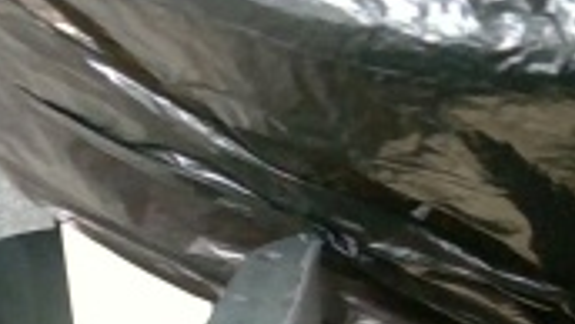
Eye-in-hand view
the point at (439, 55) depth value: 7.7 cm
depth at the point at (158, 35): 9.0 cm
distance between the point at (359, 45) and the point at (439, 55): 0.9 cm
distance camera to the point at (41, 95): 11.0 cm
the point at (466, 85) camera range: 7.7 cm
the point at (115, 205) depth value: 12.2 cm
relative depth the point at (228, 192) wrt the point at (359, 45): 2.3 cm
